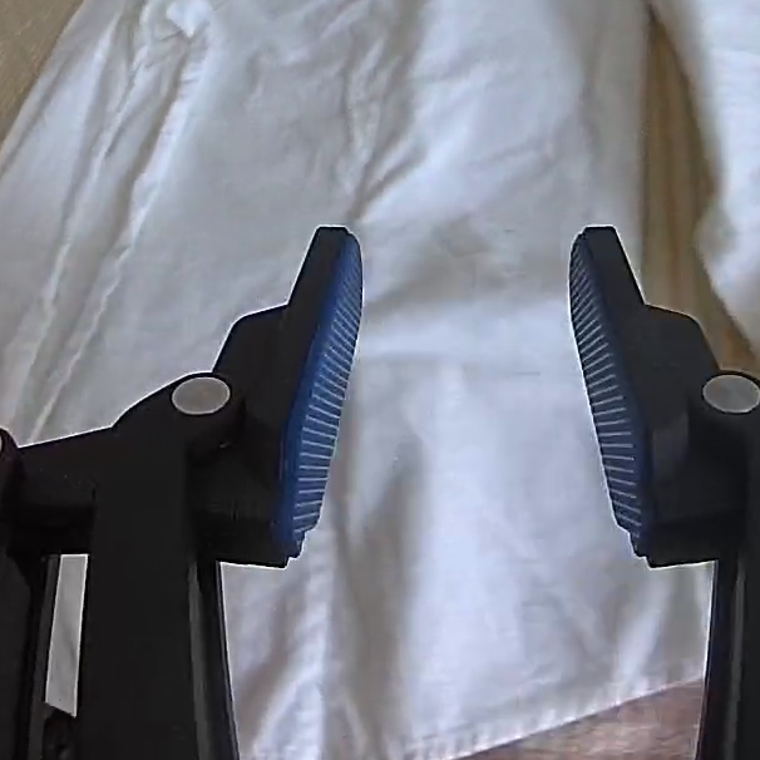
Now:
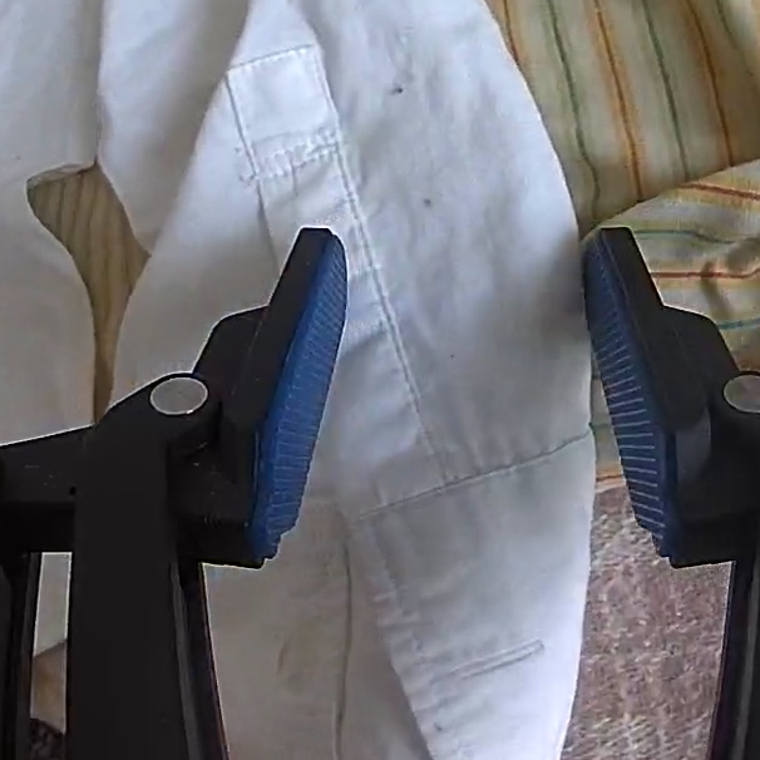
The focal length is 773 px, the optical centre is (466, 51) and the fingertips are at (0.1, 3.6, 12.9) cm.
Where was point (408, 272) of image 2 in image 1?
out of view
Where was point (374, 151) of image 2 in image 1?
out of view
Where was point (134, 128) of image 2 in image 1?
[759, 246]
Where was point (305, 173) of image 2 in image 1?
out of view
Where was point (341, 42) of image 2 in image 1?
out of view
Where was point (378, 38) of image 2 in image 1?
out of view
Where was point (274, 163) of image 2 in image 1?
out of view
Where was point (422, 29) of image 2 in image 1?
out of view
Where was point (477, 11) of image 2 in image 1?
out of view
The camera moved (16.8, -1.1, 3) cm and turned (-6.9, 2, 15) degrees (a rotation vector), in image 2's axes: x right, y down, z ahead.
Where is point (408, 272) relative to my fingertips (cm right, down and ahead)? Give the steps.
In image 1: out of view, so can't triangulate
Depth by eye: about 12.3 cm
Right of the camera = (x - centre x) * depth / focal length = (408 - 466) * 12.3 / 773 = -0.9 cm
Down from the camera = (y - centre y) * depth / focal length = (272 - 51) * 12.3 / 773 = 3.5 cm
From the fingertips = (right, down, depth) - fingertips = (-0.9, 3.5, 12.3) - (0.1, 3.6, 12.9) = (-1.0, -0.1, -0.6) cm
Would the fingertips close on that exact spot? yes
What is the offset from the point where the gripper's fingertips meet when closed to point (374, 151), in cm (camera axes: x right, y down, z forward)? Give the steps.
In image 1: out of view, so can't triangulate
Depth by eye: about 13.8 cm
Right of the camera = (x - centre x) * depth / focal length = (374 - 466) * 13.8 / 773 = -1.6 cm
Down from the camera = (y - centre y) * depth / focal length = (151 - 51) * 13.8 / 773 = 1.8 cm
From the fingertips = (right, down, depth) - fingertips = (-1.6, 1.8, 13.8) - (0.1, 3.6, 12.9) = (-1.7, -1.8, 0.9) cm
Would the fingertips close on that exact spot? maybe
